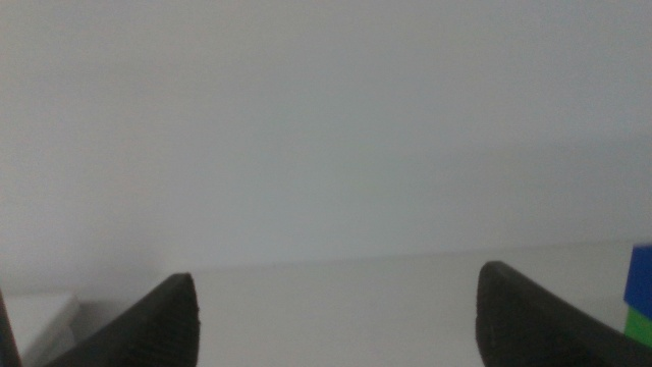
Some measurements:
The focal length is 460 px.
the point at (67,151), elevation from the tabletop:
7 inches
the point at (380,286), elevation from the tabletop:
0 inches
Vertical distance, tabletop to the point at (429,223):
2 inches
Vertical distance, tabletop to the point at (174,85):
10 inches
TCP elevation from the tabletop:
10 inches
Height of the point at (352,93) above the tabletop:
9 inches
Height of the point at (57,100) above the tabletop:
10 inches
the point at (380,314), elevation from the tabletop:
0 inches
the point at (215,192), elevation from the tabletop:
5 inches
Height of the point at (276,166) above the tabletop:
6 inches
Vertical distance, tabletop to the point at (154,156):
7 inches
